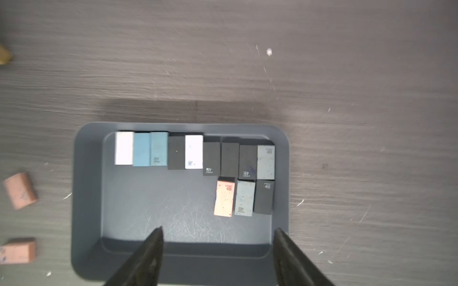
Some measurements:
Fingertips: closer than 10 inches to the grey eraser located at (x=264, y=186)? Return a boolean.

true

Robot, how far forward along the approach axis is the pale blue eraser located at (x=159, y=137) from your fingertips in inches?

roughly 5.6 inches

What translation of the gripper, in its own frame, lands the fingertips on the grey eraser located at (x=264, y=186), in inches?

right: 2.3 inches, down: 2.4 inches, forward: 4.4 inches

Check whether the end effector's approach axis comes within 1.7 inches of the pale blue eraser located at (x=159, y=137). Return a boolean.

false

